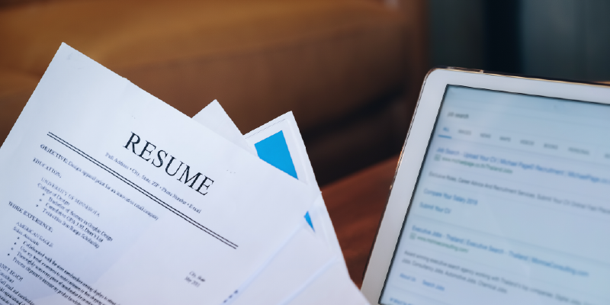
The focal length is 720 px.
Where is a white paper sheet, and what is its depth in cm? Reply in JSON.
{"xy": [300, 168], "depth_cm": 56.6}
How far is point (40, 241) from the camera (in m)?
0.530
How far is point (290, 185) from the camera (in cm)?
50.3
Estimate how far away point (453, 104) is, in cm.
61.7
